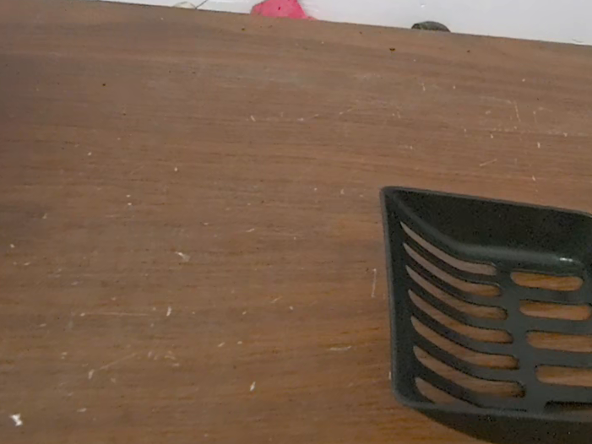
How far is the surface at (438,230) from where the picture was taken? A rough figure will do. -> 10 inches
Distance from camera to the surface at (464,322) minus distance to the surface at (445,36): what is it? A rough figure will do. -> -8 inches
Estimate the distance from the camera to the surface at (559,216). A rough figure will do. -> 10 inches
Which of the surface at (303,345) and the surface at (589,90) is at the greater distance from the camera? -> The surface at (589,90)
